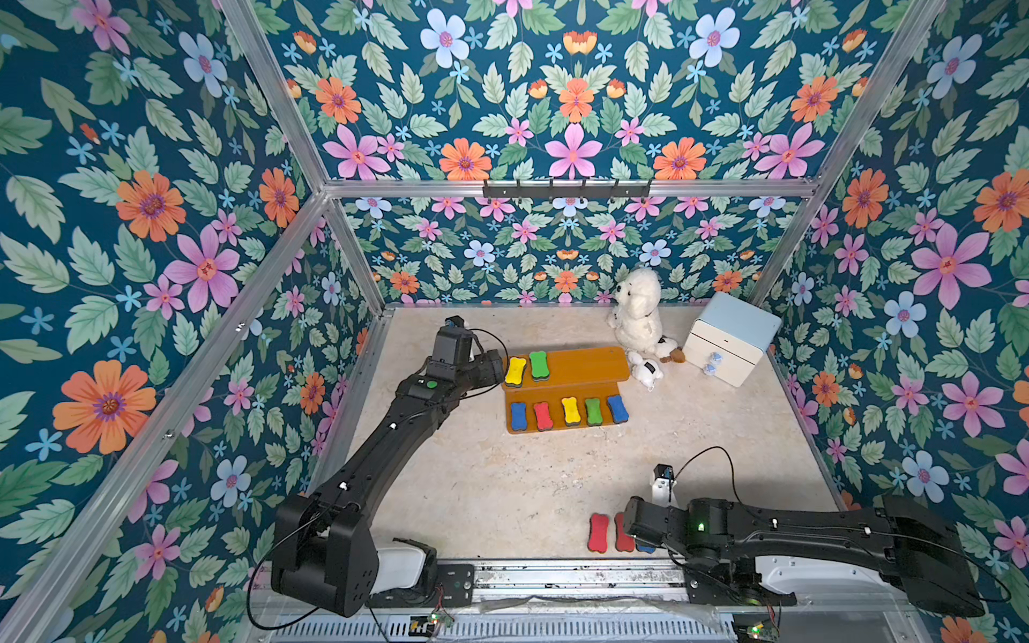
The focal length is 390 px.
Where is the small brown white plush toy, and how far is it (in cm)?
(666, 350), 109.1 cm
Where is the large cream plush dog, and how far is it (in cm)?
(636, 315), 99.0 cm
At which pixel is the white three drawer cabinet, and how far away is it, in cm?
(741, 333), 96.7 cm
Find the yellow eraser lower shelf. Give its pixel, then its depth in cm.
(572, 415), 95.8 cm
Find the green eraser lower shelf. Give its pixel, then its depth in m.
(594, 418), 0.947 m
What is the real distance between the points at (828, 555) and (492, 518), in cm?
59.4
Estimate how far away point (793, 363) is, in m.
1.083
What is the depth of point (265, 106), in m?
0.785
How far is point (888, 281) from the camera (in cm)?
78.7
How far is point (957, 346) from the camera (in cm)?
65.8
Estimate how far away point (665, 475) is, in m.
0.752
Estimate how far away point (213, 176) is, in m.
0.669
